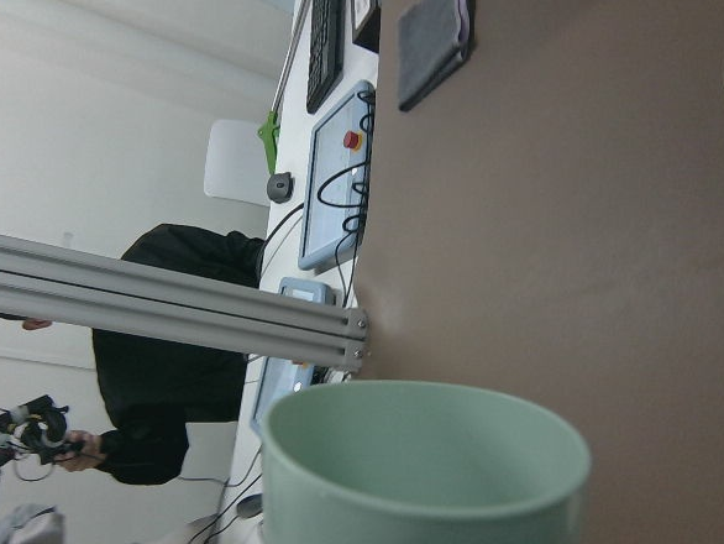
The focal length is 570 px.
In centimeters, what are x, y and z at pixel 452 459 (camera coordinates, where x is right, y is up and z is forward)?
(2.7, -5.5, 16.8)

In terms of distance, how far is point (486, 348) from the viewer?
0.464 m

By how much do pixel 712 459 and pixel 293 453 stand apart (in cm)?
24.9

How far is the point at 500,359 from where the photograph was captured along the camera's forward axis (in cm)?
44.7

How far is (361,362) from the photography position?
62.7cm

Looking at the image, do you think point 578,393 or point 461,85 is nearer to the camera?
point 578,393

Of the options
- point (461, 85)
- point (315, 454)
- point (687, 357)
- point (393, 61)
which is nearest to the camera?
point (315, 454)

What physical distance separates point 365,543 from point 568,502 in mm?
62

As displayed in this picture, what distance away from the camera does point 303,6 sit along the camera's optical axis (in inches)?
57.21

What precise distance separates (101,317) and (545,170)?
0.403 metres

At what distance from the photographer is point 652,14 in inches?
15.36

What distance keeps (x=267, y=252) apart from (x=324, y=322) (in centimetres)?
78.1

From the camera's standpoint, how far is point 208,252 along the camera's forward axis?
156.2 centimetres

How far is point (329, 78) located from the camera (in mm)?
1159

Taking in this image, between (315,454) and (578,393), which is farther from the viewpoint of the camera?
(578,393)

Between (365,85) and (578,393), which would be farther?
(365,85)

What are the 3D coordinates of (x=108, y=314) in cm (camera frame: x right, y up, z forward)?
(-23.0, -3.9, 52.1)

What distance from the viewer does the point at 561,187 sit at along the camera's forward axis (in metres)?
0.431

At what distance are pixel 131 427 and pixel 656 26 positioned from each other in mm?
1503

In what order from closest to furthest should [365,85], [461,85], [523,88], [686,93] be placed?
1. [686,93]
2. [523,88]
3. [461,85]
4. [365,85]

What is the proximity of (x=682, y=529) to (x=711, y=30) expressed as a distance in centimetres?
29.0

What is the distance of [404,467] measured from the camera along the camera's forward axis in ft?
0.547

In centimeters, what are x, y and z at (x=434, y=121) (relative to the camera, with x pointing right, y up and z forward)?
(7.7, 15.9, 61.3)
